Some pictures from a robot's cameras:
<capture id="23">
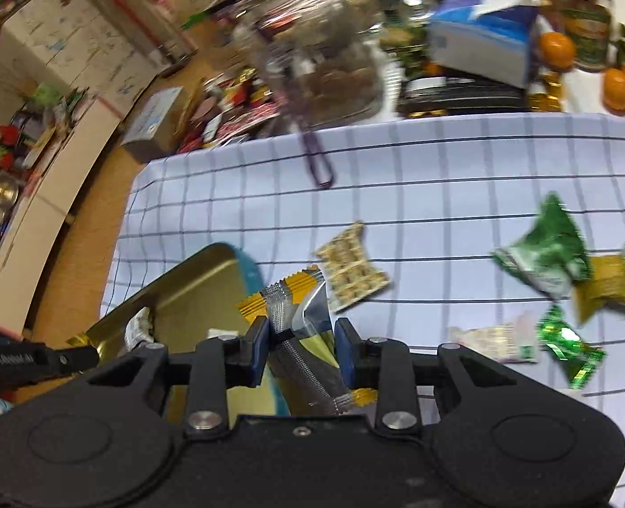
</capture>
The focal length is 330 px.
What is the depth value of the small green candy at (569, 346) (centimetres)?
about 16.0 cm
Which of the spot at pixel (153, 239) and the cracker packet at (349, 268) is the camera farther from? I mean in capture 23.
the spot at pixel (153, 239)
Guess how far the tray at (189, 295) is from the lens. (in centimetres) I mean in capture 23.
about 35.7 cm
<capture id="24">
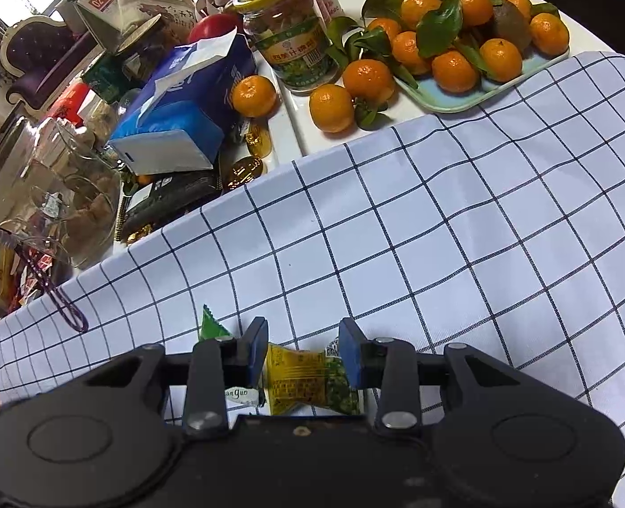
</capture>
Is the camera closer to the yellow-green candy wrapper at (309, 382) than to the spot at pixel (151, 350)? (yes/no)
no
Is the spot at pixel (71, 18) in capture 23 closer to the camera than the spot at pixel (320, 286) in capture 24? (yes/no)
no
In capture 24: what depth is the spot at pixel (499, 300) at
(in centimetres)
about 17.7 cm
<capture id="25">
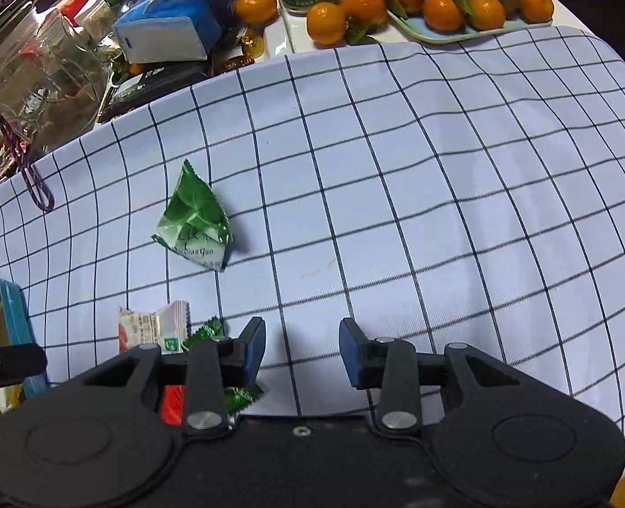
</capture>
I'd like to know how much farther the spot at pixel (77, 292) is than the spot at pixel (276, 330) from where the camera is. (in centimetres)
about 4.7 cm
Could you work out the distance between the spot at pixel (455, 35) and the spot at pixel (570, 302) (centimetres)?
about 25.2 cm
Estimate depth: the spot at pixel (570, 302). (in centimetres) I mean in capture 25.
about 16.1 cm
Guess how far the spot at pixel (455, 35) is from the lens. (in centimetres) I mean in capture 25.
about 24.4 cm
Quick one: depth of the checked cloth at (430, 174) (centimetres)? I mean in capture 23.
about 27.4 cm
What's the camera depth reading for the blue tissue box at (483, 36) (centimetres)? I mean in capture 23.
about 22.6 cm
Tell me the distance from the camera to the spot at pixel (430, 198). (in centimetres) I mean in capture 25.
about 20.3 cm
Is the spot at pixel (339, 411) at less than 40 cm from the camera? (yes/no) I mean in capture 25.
yes
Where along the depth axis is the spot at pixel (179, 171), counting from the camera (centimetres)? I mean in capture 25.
about 25.6 cm
